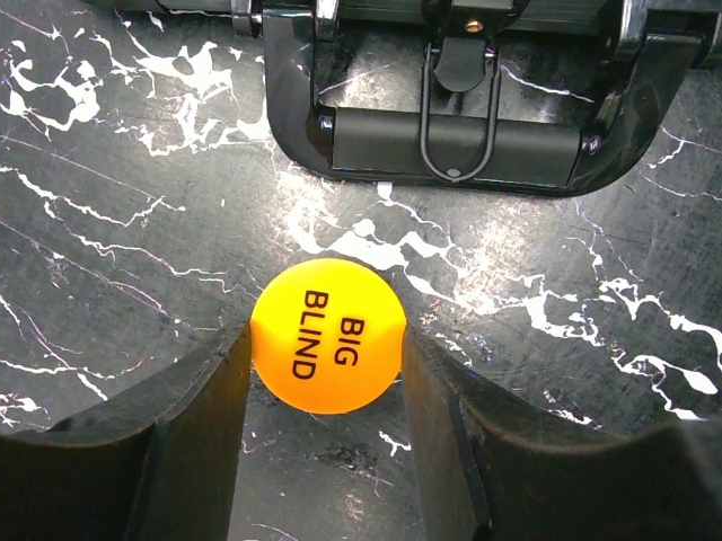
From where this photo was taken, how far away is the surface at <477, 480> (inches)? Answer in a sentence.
I'd estimate 2.8 inches.
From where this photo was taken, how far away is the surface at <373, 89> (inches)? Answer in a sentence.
I'd estimate 7.7 inches.
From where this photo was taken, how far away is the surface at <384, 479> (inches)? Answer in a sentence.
I'd estimate 8.2 inches.
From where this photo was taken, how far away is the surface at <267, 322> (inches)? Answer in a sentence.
I'd estimate 5.8 inches.
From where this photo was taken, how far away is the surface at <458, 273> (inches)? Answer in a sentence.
I'd estimate 8.0 inches.
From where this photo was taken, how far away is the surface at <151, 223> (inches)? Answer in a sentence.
I'd estimate 7.9 inches.
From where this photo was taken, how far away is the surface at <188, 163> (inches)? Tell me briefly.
7.8 inches, roughly.
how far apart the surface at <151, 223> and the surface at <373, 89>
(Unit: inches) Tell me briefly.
4.2 inches or so.
